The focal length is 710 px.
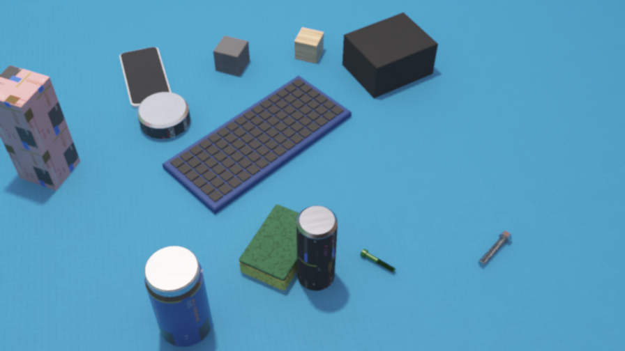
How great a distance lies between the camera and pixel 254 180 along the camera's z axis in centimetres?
110.6

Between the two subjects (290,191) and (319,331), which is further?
(290,191)

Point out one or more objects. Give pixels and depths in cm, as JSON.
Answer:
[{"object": "keyboard", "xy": [255, 143], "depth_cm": 115.2}, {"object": "block", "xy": [231, 56], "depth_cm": 124.6}, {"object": "box", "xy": [35, 128], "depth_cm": 101.1}, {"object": "jar", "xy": [178, 296], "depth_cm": 84.3}]

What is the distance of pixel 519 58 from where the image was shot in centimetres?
131.9

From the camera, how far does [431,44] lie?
4.041 feet

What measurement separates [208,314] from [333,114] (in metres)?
0.430

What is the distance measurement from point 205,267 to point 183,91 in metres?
0.375

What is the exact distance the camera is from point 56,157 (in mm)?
1081

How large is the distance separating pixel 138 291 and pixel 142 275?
2.6 centimetres

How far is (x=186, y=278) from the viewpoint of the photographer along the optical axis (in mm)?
840

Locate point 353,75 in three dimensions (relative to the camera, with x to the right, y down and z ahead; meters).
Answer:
(0.073, -0.180, 1.280)

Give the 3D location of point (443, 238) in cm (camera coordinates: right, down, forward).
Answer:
(19.5, 9.4, 105.3)

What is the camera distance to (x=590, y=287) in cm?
100.1

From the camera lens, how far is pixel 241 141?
3.786 ft

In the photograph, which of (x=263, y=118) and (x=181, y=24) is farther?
(x=181, y=24)

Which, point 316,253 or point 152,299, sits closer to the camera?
point 152,299

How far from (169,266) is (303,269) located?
19.3cm

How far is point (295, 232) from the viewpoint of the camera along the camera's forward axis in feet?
3.344
